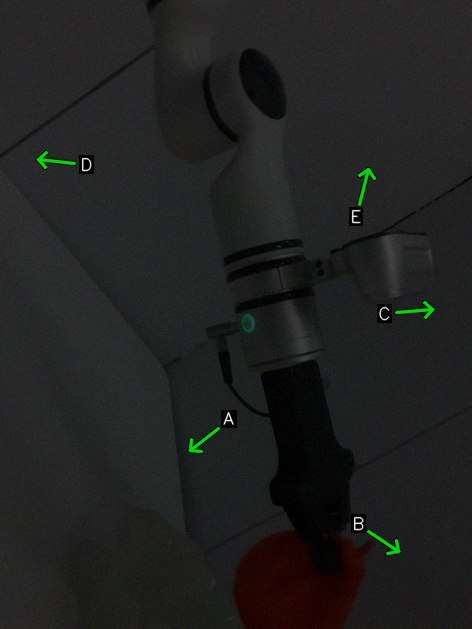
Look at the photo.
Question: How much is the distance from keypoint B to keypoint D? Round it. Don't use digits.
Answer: Twenty-six inches

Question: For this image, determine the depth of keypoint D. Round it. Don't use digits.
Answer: Thirty-eight inches

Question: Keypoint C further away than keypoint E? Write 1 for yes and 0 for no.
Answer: 0

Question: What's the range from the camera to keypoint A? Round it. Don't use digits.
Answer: Thirty-seven inches

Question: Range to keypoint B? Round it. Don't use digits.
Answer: Twenty-six inches

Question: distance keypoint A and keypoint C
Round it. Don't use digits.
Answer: Fourteen inches

